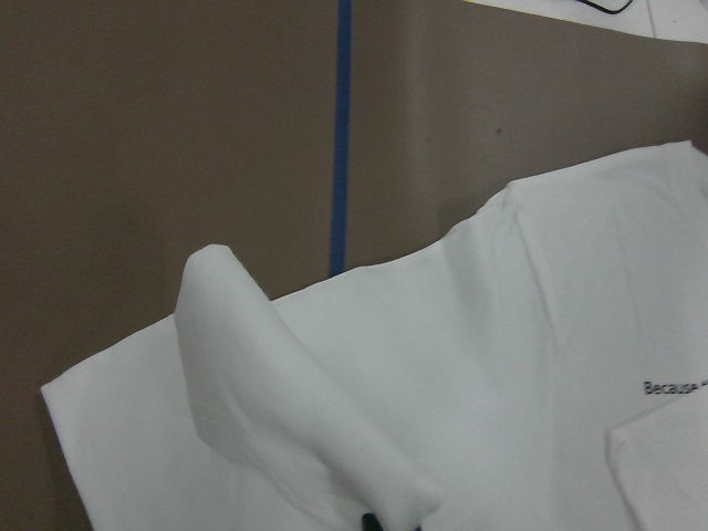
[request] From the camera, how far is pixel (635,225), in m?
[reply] Pixel (635,225) sits about 0.412 m away.
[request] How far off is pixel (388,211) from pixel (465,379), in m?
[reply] Somewhere around 0.125 m.
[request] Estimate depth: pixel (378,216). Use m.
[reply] Somewhere near 0.358 m.
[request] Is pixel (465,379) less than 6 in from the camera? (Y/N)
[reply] N
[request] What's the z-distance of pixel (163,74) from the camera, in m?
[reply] It's 0.345 m away.
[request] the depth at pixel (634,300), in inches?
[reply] That's 15.5 in.
